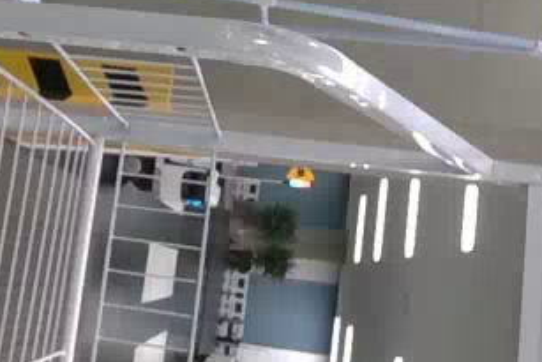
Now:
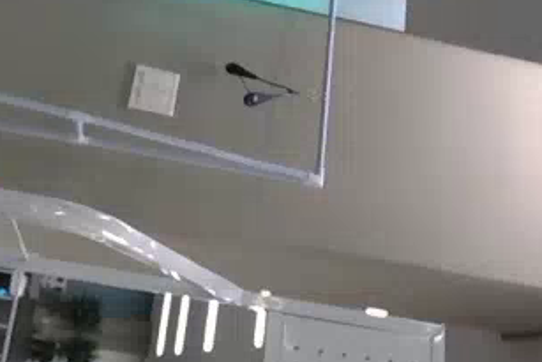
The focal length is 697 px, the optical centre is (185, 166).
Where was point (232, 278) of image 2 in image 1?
[441, 173]
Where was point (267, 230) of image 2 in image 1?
[485, 114]
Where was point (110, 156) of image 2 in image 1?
hidden
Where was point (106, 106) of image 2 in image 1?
out of view
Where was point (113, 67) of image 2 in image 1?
out of view
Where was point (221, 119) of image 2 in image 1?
out of view
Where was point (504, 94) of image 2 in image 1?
out of view
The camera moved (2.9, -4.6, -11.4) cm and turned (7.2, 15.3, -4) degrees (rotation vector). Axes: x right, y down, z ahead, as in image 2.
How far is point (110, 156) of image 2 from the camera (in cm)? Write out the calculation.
In image 1: hidden, so can't triangulate
Estimated depth ≈ 175.6 cm
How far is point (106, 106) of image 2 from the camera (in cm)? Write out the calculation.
In image 1: out of view, so can't triangulate
Estimated depth ≈ 179.5 cm
